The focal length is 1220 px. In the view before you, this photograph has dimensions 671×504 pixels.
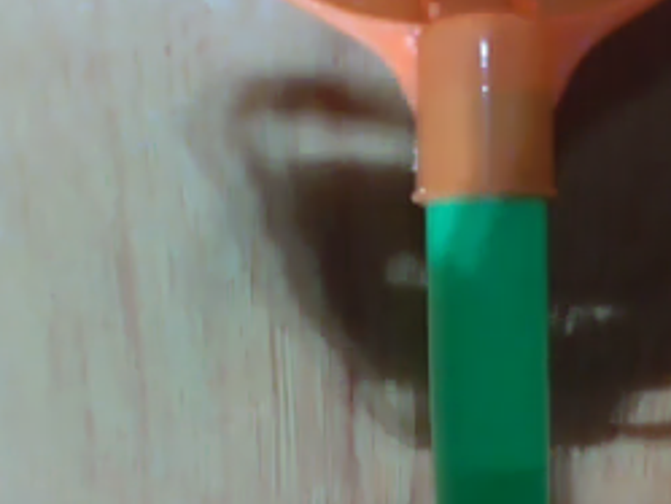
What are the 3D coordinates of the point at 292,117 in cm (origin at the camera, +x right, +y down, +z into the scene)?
(-0.9, -2.7, 24.6)

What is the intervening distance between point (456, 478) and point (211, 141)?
0.344ft

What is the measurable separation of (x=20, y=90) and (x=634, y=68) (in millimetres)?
120

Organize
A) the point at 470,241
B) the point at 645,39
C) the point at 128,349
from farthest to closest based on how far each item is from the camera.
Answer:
the point at 128,349 → the point at 645,39 → the point at 470,241

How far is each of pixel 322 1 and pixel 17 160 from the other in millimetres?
97

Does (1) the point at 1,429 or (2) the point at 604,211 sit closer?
(2) the point at 604,211

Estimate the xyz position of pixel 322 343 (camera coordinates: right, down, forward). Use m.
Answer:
(-0.003, 0.020, 0.268)

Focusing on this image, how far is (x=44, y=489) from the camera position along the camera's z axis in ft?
0.931

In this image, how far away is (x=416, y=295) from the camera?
263mm

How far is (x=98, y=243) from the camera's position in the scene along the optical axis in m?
0.257

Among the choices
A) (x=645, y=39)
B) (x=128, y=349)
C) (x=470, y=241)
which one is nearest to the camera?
(x=470, y=241)

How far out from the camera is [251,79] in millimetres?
242

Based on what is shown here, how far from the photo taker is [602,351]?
10.63 inches

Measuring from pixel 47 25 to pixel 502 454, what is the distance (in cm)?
12.8

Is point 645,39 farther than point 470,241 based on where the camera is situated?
Yes

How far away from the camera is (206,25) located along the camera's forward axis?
0.238 m

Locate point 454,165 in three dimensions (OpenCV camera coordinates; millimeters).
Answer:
(16, -11, 166)

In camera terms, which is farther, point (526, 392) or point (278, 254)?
point (278, 254)

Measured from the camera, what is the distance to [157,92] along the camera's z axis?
243mm

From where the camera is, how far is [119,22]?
0.237m

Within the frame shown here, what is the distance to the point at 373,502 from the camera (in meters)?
0.287

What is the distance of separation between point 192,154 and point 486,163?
9.8 centimetres

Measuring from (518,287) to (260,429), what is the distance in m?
0.125
